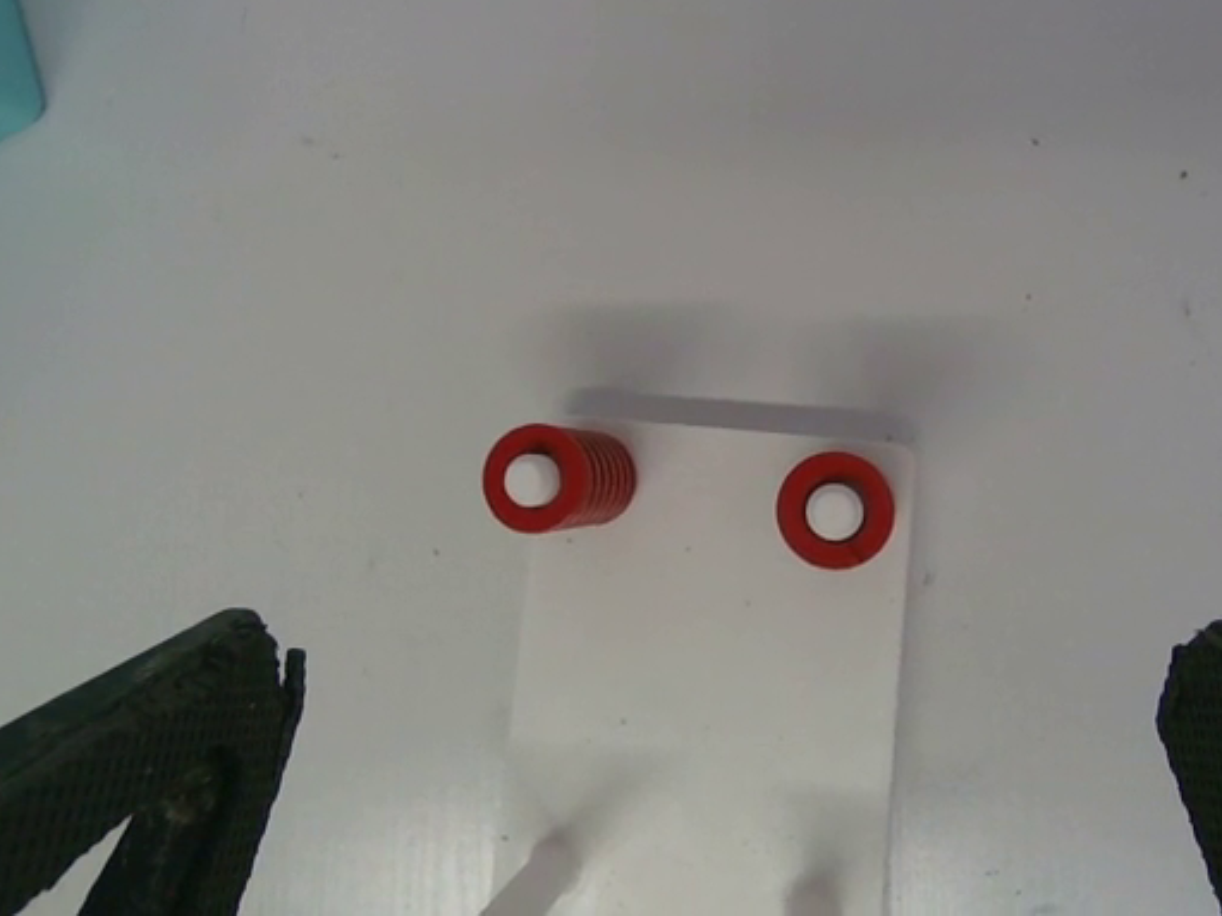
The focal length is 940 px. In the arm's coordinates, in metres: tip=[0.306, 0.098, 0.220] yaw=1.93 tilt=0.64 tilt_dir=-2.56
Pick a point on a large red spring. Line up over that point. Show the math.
Large red spring: pixel (553, 479)
Where the gripper would land: (817, 566)
Error right in the image: about -0.068 m
Error up in the image: about 0.023 m
Image right, in the arm's axes = (cos(yaw), sin(yaw)) = (cos(1.93), sin(1.93)) = (-0.352, 0.936)
Image up, in the arm's axes = (-sin(yaw), cos(yaw)) = (-0.936, -0.352)
Move = error right * image right + error up * image up = -0.068 * (-0.352, 0.936) + 0.023 * (-0.936, -0.352) = (0.002, -0.072) m
Target = tip + move = (0.306, 0.098) + (0.002, -0.072) = (0.308, 0.026) m
Length of the move = sqrt(0.002^2 + (-0.072)^2) = 0.072 m
Lined up already (within 0.02 m)? 0.072 >= 0.02, so no
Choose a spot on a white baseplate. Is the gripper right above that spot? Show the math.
White baseplate: pixel (701, 735)
Where the gripper would land: (817, 566)
Error right in the image: about -0.041 m
Error up in the image: about -0.054 m
Image right, in the arm's axes = (cos(yaw), sin(yaw)) = (cos(1.93), sin(1.93)) = (-0.352, 0.936)
Image up, in the arm's axes = (-sin(yaw), cos(yaw)) = (-0.936, -0.352)
Move = error right * image right + error up * image up = -0.041 * (-0.352, 0.936) + (-0.054) * (-0.936, -0.352) = (0.065, -0.019) m
Target = tip + move = (0.306, 0.098) + (0.065, -0.019) = (0.371, 0.079) m
Length of the move = sqrt(0.065^2 + (-0.019)^2) = 0.068 m
Lined up (within 0.02 m)? 0.068 >= 0.02, so no
